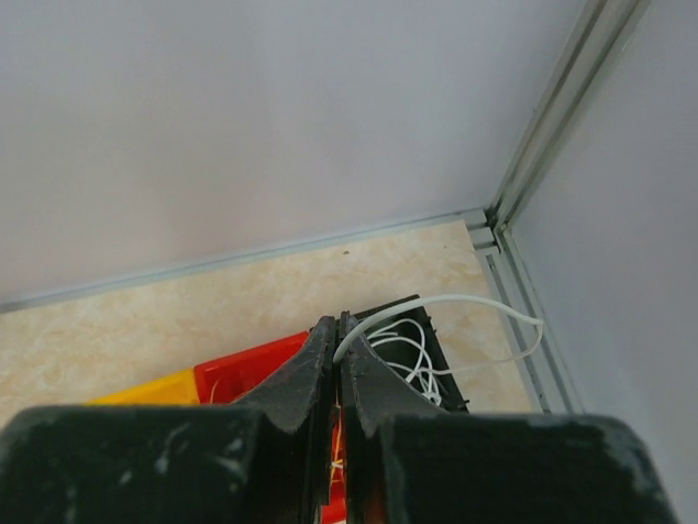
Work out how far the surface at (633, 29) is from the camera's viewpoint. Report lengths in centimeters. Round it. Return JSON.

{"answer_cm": 33}

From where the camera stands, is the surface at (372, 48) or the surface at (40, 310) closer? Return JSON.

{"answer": "surface at (372, 48)"}

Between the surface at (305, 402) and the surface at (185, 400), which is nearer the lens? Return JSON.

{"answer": "surface at (305, 402)"}

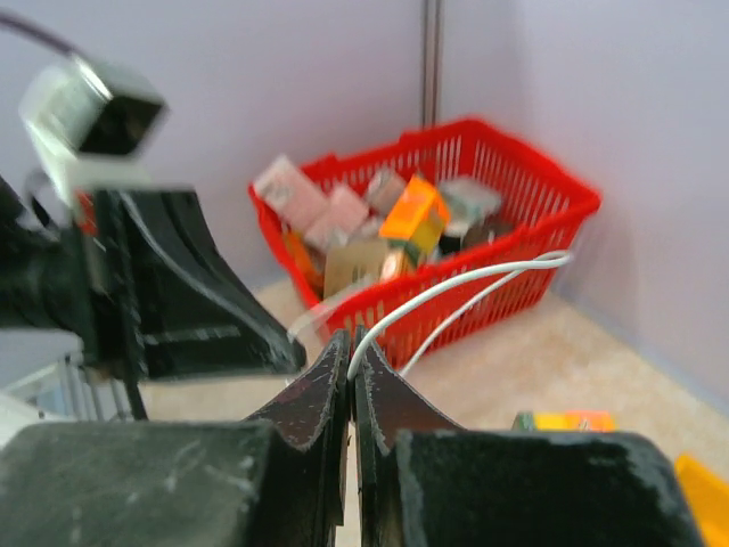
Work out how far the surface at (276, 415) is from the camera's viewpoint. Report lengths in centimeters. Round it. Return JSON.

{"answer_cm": 8}

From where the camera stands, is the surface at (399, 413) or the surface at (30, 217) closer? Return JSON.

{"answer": "surface at (399, 413)"}

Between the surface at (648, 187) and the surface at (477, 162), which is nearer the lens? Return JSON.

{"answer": "surface at (648, 187)"}

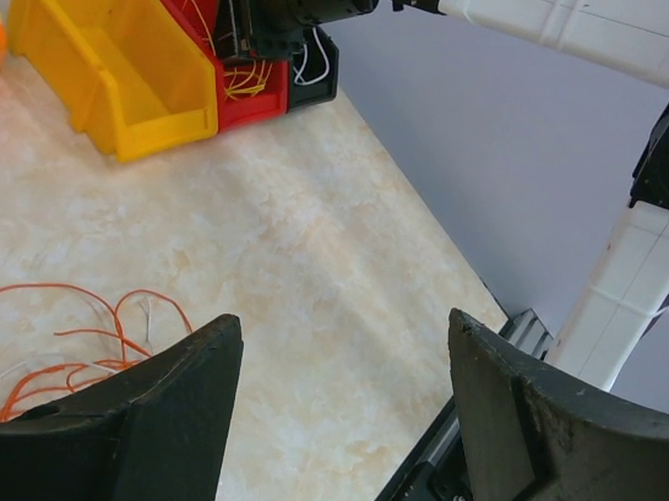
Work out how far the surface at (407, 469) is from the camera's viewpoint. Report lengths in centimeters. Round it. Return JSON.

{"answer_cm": 47}

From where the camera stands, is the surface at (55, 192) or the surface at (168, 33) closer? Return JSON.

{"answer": "surface at (55, 192)"}

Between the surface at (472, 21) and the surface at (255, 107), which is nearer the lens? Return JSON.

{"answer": "surface at (472, 21)"}

